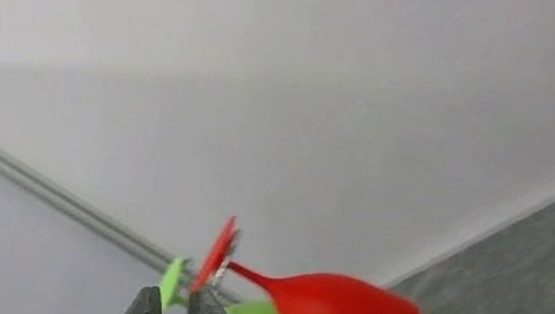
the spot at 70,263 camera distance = 38.6in
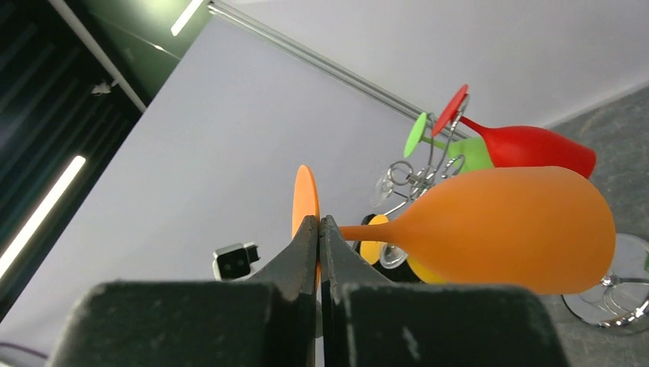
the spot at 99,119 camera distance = 97.7in
